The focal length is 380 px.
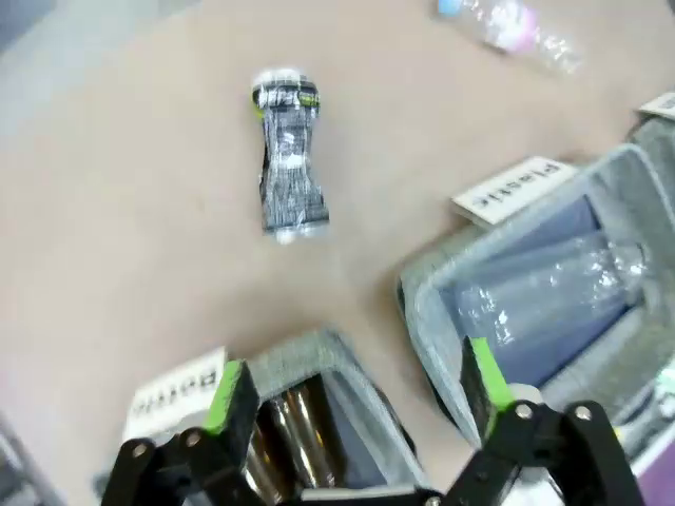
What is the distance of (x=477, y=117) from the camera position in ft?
1.148

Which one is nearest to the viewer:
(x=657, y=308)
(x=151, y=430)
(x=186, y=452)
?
(x=186, y=452)

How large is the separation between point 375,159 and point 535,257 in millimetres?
193

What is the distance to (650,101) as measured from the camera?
0.384 meters

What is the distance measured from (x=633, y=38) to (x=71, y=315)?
807 millimetres

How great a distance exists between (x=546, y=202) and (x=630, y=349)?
235mm

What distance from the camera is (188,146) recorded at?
0.317 meters

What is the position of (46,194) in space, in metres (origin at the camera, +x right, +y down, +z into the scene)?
(-0.289, -0.064, 0.299)

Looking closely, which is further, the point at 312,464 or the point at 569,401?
the point at 569,401

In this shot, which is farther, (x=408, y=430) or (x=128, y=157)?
(x=408, y=430)

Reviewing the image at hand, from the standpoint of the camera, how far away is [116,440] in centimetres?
32.7

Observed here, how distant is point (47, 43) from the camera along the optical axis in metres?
0.282

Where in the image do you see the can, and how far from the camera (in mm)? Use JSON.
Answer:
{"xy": [288, 158], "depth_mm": 287}

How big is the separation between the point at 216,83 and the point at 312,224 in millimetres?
165

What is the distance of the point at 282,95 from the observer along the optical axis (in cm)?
27.6

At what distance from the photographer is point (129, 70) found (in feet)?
0.988

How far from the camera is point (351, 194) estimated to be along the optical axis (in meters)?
0.340

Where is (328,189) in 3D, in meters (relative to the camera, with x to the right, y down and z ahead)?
(-0.008, -0.062, 0.337)
